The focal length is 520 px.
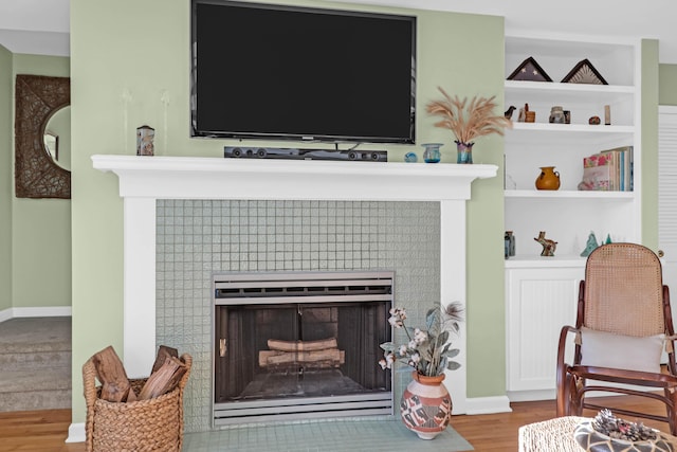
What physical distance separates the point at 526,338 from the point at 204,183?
7.34 feet

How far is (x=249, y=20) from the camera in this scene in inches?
115

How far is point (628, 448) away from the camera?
5.62 feet

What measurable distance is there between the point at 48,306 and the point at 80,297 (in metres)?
1.63

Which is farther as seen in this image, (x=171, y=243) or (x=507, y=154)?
(x=507, y=154)

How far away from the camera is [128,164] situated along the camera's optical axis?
8.62ft

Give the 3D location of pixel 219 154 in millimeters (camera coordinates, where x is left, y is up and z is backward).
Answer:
(676, 409, -2941)

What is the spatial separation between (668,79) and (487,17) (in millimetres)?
2026

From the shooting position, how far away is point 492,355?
3268 millimetres

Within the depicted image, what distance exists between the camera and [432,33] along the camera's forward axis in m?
3.19

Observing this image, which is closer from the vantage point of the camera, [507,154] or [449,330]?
[449,330]

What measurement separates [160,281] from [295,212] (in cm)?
84

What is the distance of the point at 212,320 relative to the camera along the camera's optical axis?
2.92 meters

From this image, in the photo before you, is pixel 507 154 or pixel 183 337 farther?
pixel 507 154

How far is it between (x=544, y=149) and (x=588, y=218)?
625 millimetres

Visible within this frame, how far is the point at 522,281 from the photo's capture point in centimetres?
335

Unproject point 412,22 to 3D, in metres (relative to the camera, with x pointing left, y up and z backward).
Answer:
(-0.44, 1.23, -3.13)

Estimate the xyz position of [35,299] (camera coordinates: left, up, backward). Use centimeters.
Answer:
(240, -58, -410)

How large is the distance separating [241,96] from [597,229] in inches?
109

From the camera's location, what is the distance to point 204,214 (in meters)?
2.90

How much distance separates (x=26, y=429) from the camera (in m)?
2.91
